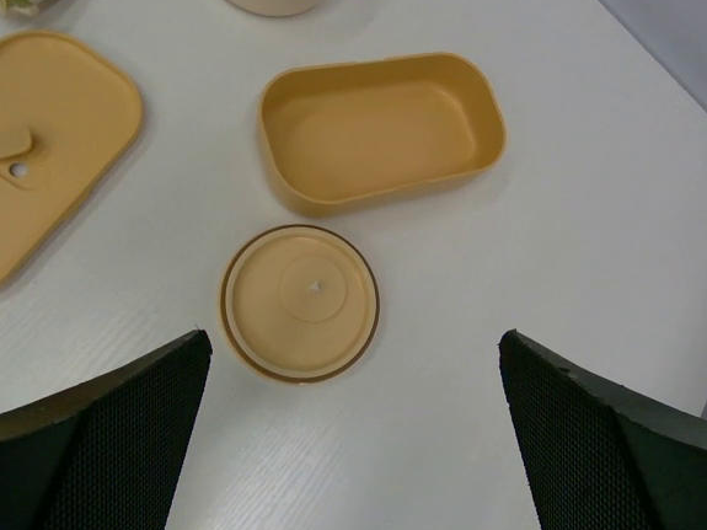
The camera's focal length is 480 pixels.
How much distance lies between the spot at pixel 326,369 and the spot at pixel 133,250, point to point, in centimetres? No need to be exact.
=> Roughly 15 centimetres.
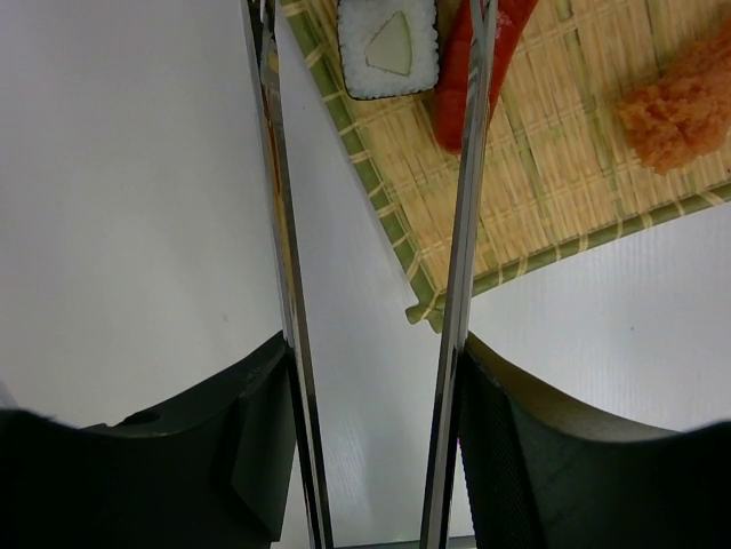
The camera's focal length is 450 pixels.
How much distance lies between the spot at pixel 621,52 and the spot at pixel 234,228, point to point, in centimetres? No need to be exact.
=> Roughly 21 centimetres.
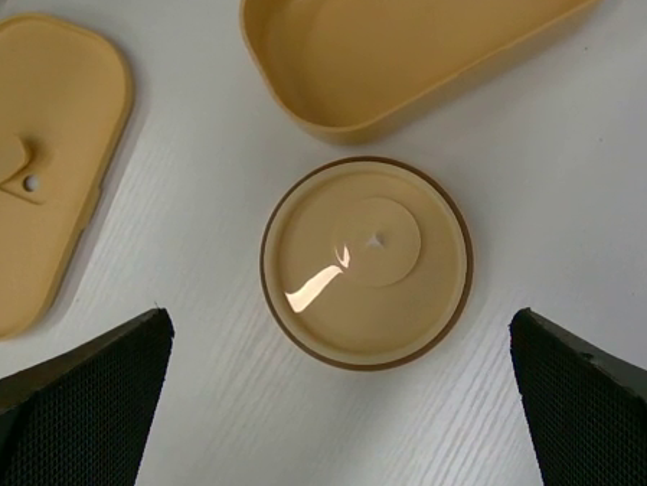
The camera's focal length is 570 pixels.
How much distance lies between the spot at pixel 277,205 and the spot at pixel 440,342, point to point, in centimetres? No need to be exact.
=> Roughly 11 centimetres.
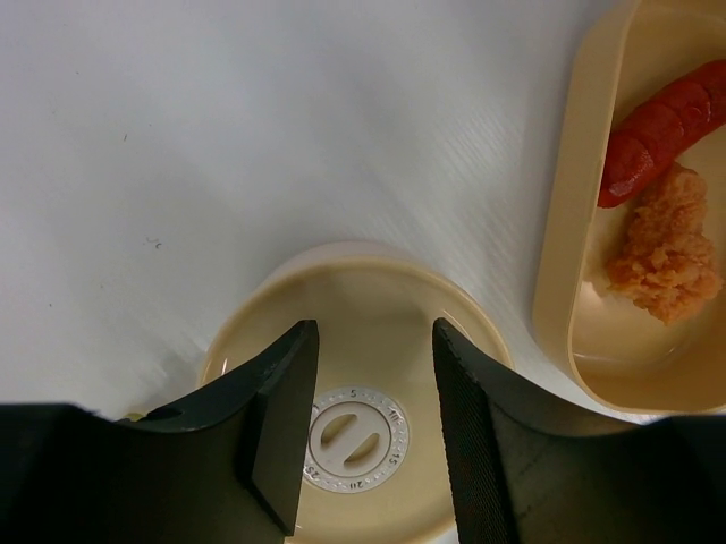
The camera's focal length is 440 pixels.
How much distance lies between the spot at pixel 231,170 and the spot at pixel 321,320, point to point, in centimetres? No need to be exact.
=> Roughly 10 centimetres.
